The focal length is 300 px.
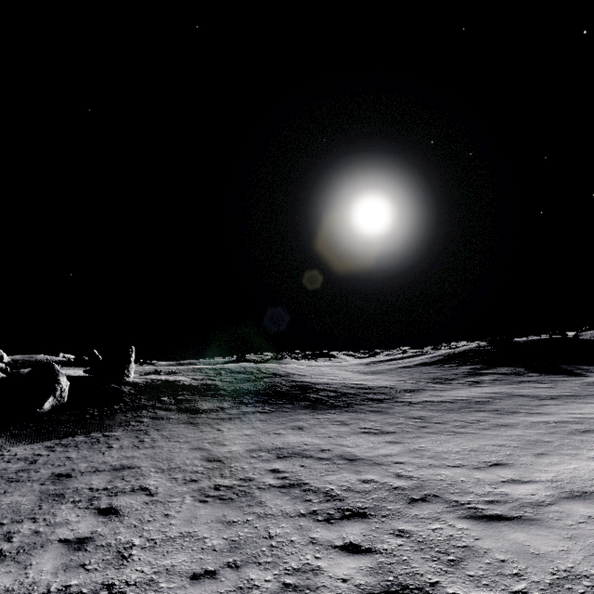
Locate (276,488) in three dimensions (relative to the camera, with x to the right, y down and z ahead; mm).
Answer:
(-514, 4716, 7309)

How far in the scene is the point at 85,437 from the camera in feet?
45.9

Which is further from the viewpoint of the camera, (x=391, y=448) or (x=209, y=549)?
(x=391, y=448)

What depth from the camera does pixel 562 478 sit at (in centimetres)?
611

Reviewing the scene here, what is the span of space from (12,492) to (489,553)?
38.7 feet

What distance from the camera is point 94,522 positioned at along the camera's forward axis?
253 inches

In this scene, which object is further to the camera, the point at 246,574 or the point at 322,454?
the point at 322,454

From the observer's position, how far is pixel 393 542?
4.80 m

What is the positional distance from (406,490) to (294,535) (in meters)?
2.73

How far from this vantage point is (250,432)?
1251 cm

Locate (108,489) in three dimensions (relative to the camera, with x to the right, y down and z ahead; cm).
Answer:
(-514, 524, 808)

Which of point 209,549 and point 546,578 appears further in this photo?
point 209,549

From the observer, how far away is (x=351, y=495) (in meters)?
6.60

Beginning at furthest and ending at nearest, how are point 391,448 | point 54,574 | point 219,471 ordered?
1. point 391,448
2. point 219,471
3. point 54,574

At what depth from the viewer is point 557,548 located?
13.0 ft

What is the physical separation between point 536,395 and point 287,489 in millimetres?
14635

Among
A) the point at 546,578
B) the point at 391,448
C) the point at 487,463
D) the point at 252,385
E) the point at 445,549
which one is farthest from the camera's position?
the point at 252,385

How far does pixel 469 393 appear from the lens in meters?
17.0

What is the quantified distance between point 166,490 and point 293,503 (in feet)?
11.9

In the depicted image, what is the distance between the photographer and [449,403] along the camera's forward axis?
14891mm

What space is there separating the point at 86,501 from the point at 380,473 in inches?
292

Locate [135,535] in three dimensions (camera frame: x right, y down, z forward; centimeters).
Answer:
(-315, 463, 578)

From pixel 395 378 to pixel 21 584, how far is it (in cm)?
2365
